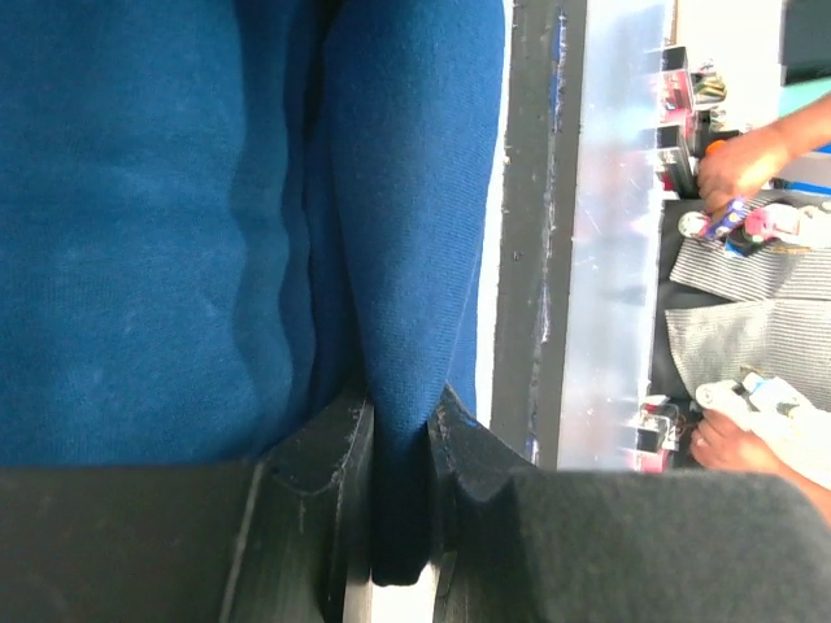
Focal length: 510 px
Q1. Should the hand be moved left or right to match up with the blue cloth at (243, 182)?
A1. The answer is left.

